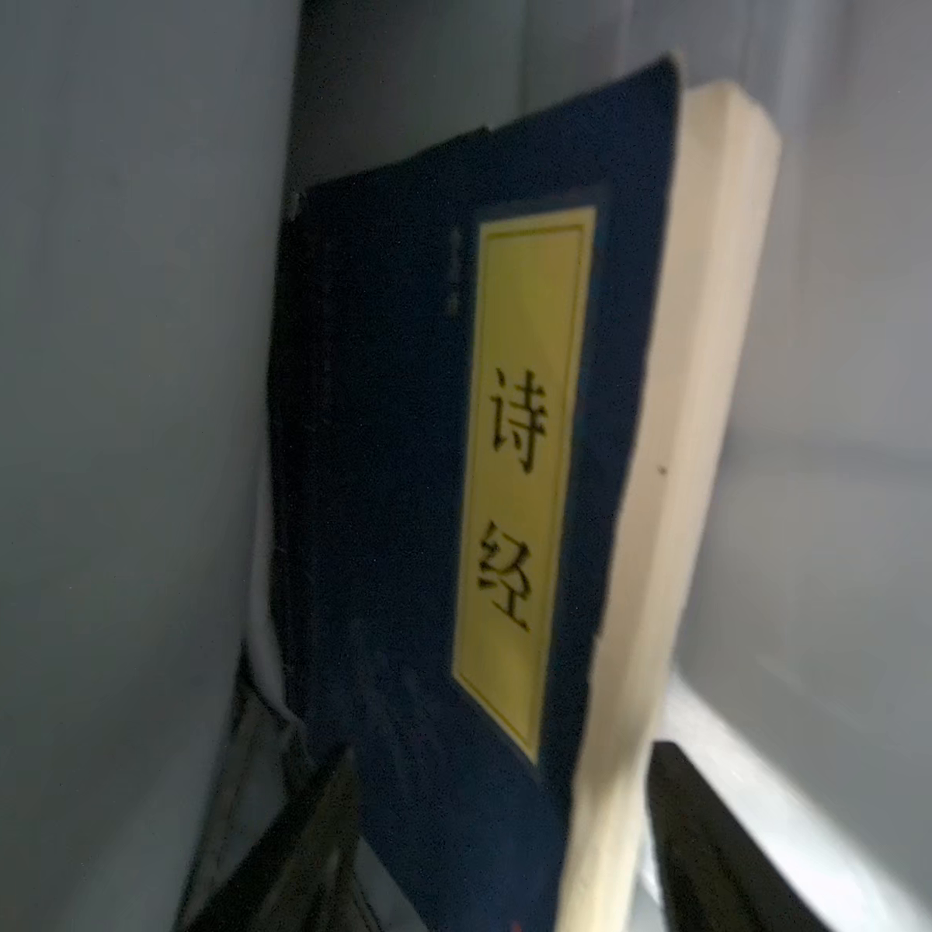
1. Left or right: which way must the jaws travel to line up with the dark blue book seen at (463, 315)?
Left.
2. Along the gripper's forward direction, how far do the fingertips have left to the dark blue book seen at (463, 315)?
5.9 cm.
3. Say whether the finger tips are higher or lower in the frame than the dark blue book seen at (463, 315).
Lower.
